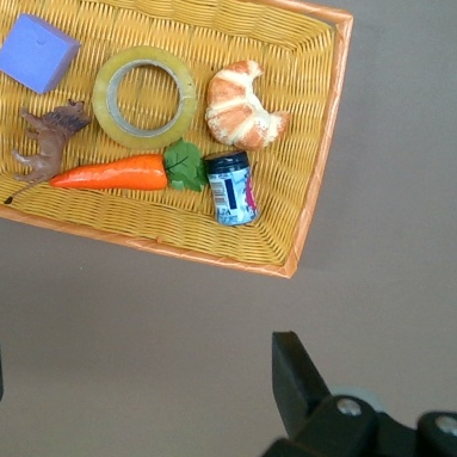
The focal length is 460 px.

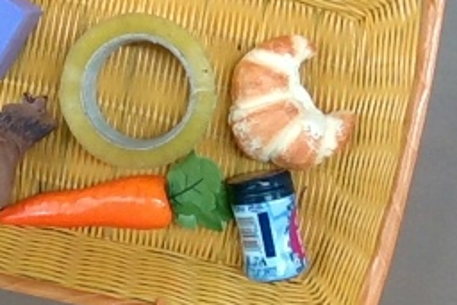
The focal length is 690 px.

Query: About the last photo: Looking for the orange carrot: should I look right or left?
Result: left
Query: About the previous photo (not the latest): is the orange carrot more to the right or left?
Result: left
